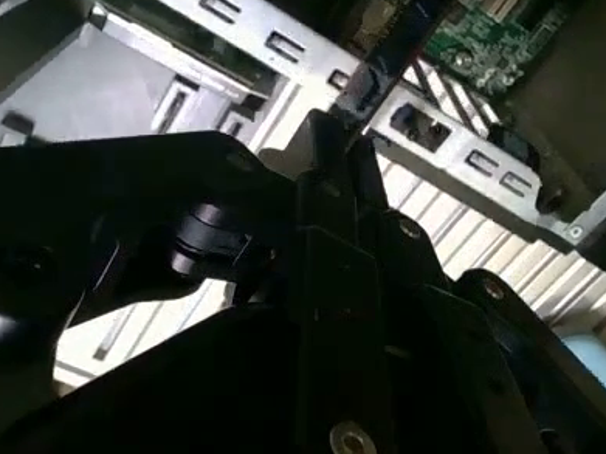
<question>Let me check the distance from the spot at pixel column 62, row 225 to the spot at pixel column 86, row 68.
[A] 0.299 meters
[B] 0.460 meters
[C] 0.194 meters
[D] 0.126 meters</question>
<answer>[A]</answer>
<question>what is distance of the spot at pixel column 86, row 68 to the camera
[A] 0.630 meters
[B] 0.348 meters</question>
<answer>[B]</answer>
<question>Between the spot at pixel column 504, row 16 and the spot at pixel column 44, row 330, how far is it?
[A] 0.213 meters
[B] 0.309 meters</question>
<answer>[B]</answer>
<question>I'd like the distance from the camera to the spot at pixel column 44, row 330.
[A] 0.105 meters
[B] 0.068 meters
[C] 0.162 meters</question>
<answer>[B]</answer>
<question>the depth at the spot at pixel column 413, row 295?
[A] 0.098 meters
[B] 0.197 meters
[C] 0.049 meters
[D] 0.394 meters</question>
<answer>[A]</answer>
